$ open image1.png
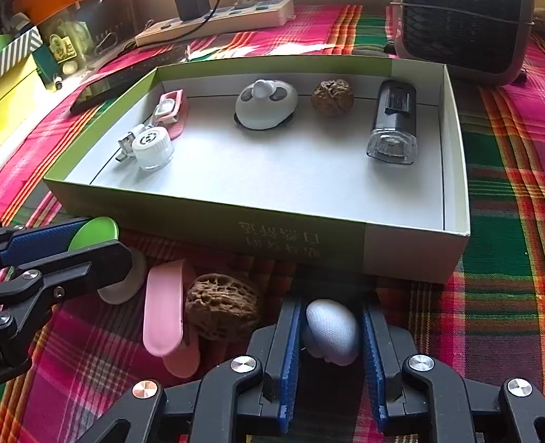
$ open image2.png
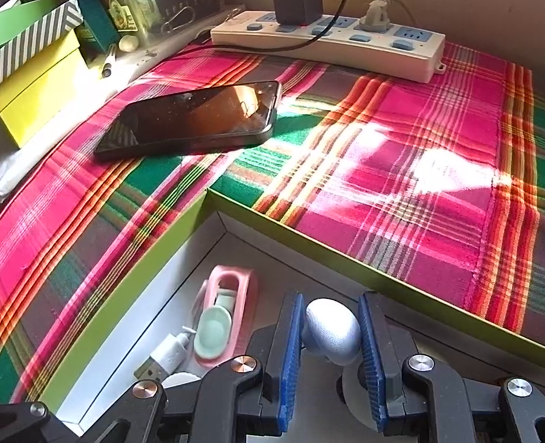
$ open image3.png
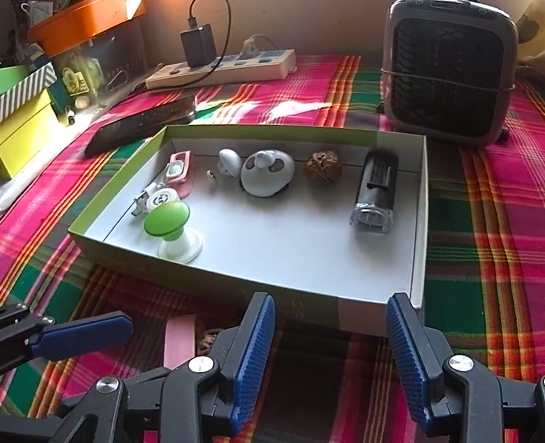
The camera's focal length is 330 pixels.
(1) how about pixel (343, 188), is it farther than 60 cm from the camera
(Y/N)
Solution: N
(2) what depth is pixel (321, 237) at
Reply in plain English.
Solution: Around 21.2 cm.
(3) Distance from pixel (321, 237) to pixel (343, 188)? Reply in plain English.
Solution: approx 5.1 cm
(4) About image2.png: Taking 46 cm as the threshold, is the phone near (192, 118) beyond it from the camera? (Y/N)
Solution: N
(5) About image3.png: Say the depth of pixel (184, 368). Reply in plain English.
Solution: 8.0 cm, roughly.
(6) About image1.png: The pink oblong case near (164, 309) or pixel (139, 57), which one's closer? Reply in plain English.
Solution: The pink oblong case near (164, 309), I think.
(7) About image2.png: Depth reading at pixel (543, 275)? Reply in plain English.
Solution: I'd say 12.7 cm.
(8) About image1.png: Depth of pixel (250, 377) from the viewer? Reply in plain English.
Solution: 7.6 cm.
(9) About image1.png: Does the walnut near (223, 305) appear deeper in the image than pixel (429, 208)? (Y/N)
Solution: N
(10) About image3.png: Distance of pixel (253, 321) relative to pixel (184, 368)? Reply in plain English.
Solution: ~2.9 cm
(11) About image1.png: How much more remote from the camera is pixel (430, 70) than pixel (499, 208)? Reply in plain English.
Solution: 4.3 cm farther.
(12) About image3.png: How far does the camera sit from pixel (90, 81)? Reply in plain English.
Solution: I'd say 54.0 cm.
